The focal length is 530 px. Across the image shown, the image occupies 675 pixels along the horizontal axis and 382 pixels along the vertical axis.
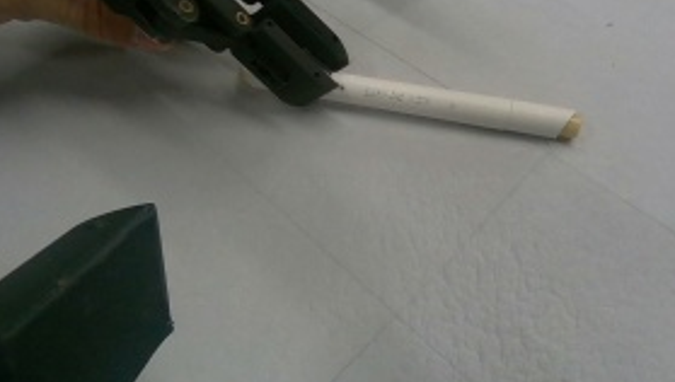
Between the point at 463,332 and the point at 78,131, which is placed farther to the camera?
the point at 78,131

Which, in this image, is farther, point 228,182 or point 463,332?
point 228,182

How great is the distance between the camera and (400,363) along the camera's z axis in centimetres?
17.4

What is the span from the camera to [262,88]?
241 mm

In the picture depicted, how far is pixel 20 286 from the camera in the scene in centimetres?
6.6

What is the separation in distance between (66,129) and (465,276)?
188 millimetres

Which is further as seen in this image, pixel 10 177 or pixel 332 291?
pixel 10 177

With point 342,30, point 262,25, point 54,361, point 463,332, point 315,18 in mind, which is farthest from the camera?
point 342,30

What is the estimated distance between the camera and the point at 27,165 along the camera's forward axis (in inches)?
9.40

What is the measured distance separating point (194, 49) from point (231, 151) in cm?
6.7

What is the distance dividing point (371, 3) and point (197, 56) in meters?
0.091

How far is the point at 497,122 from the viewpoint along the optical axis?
0.702 ft

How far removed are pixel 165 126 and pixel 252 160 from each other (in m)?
0.047

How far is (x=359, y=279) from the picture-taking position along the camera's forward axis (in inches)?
7.53

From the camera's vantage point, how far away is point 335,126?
228mm

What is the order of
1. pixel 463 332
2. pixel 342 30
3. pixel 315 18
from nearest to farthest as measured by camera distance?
pixel 463 332 < pixel 315 18 < pixel 342 30

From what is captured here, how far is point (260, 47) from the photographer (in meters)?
0.209

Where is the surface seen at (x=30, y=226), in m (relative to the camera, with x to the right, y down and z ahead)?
(-0.124, 0.014, 0.222)

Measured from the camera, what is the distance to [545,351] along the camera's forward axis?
0.554 feet

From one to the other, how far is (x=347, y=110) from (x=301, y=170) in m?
0.036

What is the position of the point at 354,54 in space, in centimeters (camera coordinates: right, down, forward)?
(0.9, -6.5, 25.0)

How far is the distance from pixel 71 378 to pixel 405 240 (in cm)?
14.2

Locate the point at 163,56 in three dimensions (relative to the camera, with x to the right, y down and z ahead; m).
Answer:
(-0.084, -0.065, 0.263)
